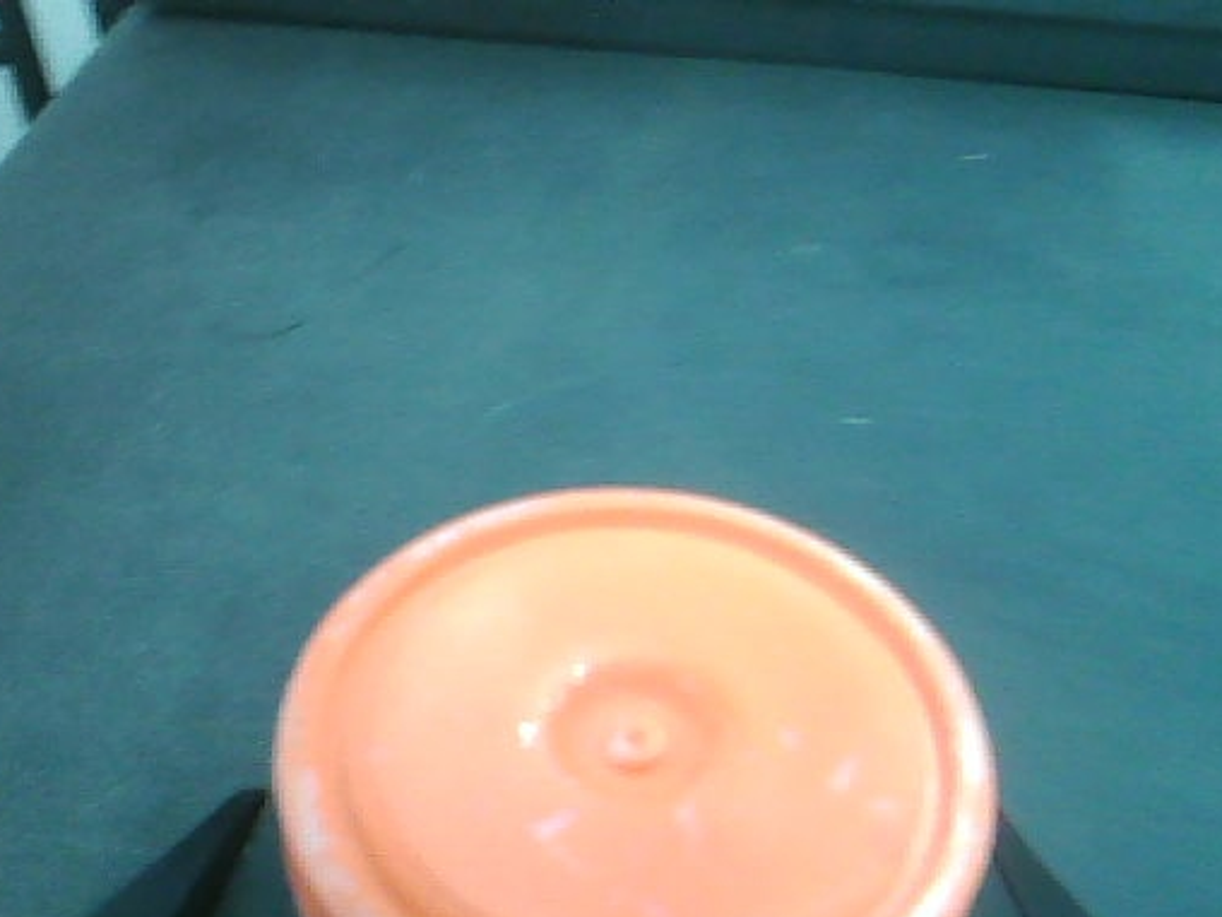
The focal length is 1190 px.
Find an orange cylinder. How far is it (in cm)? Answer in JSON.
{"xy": [636, 795], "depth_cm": 8.0}
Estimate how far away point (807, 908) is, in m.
0.074
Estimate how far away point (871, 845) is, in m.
0.077
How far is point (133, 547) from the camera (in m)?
0.435
